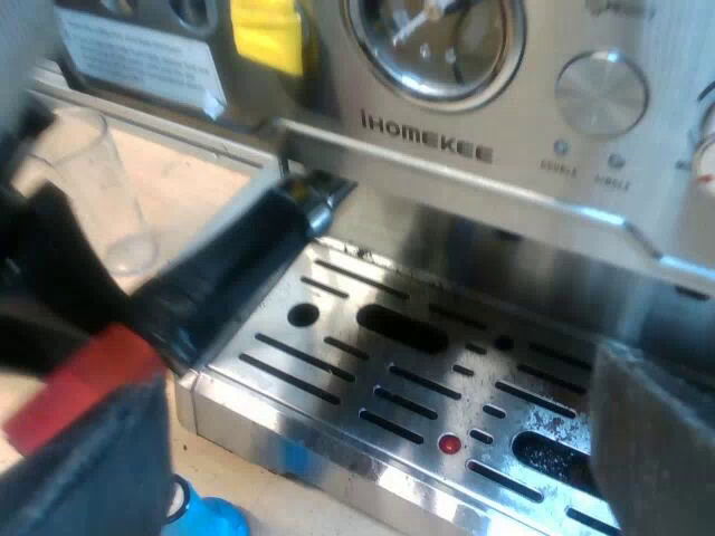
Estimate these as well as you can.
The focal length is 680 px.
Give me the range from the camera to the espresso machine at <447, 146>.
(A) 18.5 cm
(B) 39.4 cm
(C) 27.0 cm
A
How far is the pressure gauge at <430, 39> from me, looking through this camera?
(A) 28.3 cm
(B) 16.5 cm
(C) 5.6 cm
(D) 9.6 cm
B
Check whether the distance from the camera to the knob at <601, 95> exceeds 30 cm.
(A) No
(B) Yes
A
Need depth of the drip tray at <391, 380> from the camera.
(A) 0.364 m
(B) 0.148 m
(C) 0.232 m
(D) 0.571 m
A
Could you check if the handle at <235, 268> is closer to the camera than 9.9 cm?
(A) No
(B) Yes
A
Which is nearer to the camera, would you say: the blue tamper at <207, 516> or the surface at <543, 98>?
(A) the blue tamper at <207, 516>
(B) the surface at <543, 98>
B
